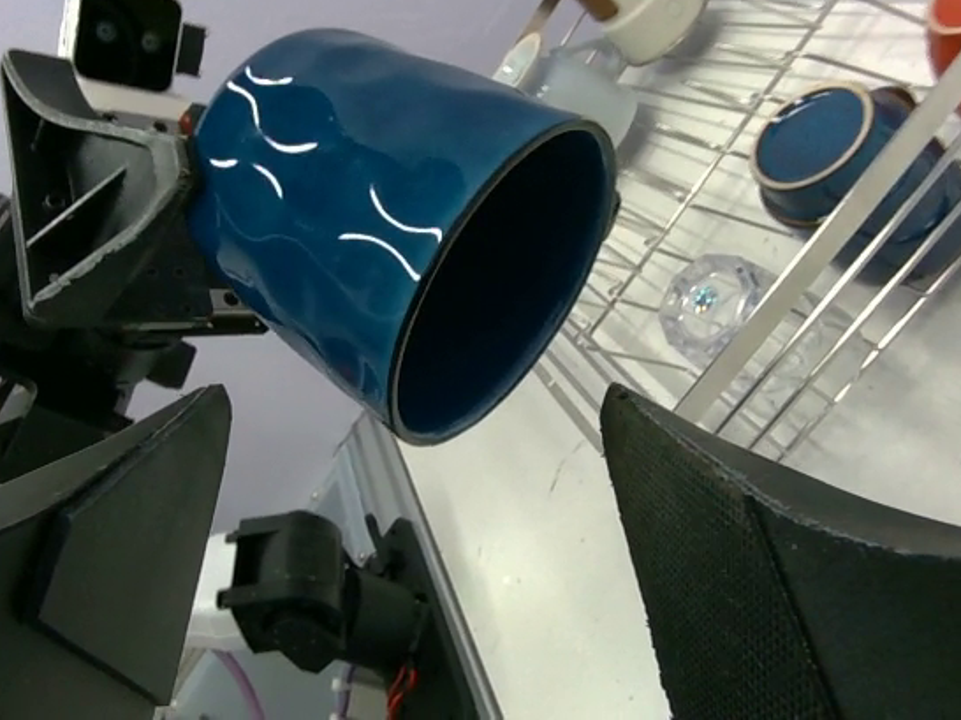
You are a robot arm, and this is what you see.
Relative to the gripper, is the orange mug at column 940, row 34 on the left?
No.

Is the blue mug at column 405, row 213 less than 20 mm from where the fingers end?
No.

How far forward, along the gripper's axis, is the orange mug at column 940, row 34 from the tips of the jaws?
~17.7 cm.

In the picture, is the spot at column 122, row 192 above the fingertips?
Yes.

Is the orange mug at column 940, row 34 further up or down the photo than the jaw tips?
Up.

